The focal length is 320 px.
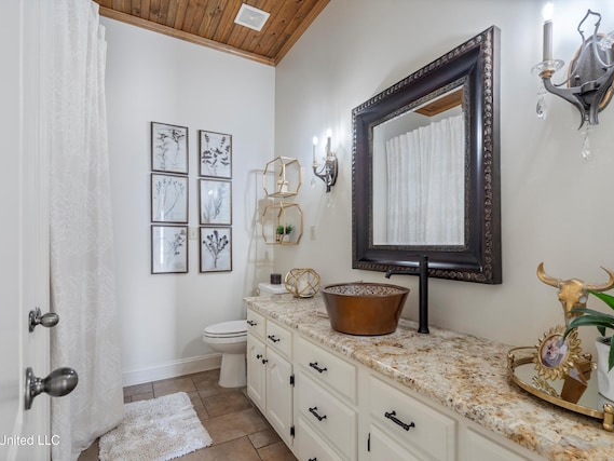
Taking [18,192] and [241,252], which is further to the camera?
[241,252]

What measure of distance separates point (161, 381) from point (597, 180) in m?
3.10

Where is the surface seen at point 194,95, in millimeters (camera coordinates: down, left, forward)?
(-1243, 1032, 3008)

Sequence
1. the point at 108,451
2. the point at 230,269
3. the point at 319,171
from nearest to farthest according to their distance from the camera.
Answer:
the point at 108,451 < the point at 319,171 < the point at 230,269

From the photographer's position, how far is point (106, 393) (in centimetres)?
199

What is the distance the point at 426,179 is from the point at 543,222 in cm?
57

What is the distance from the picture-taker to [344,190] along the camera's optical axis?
7.26 ft

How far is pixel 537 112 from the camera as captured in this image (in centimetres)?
109

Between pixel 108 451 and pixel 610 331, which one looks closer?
pixel 610 331

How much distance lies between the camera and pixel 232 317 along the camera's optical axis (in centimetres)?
312

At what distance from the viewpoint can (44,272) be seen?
3.44 feet

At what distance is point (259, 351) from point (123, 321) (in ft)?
4.37

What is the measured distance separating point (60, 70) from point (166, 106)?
142 centimetres

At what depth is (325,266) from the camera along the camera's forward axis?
243cm

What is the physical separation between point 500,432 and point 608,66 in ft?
3.50

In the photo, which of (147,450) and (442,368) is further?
(147,450)

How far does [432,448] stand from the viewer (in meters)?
0.92

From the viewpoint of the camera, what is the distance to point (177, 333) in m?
2.89

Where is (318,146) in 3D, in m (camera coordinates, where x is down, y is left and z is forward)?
(-0.66, -0.09, 2.53)

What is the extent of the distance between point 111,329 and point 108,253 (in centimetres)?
48

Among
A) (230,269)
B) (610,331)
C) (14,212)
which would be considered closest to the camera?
(14,212)

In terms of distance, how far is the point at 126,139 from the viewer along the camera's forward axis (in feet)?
8.93

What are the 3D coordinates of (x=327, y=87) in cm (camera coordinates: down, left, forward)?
(-108, -16, 246)
